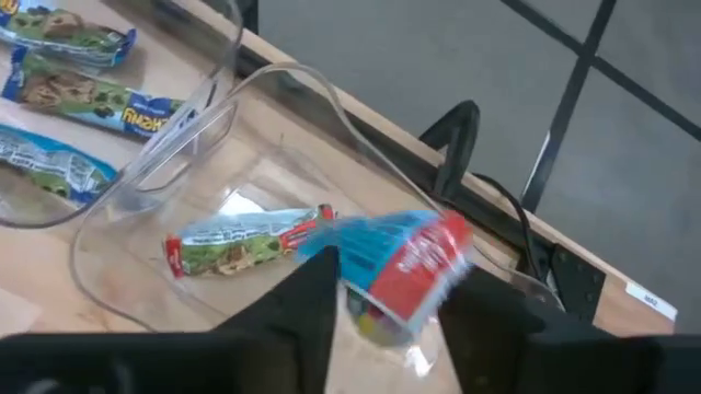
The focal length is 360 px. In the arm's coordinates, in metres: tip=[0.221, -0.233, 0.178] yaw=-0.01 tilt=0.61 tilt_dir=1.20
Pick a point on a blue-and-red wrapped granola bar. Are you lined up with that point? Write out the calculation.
Blue-and-red wrapped granola bar: pixel (409, 261)
Going straight down, the gripper lands at: (386, 259)
Error right in the picture: about -0.001 m
Error up in the picture: about -0.001 m
Picture right, in the arm's axes = (cos(yaw), sin(yaw)) = (cos(-0.01), sin(-0.01)) = (1.000, -0.010)
Picture up, in the arm's axes = (-sin(yaw), cos(yaw)) = (0.010, 1.000)
Move = error right * picture right + error up * picture up = -0.001 * (1.000, -0.010) + (-0.001) * (0.010, 1.000) = (-0.001, -0.001) m
Target = tip + move = (0.221, -0.233) + (-0.001, -0.001) = (0.220, -0.234) m
Length of the move = sqrt((-0.001)^2 + (-0.001)^2) = 0.001 m
Lined up (within 0.02 m)? 0.001 < 0.02, so yes
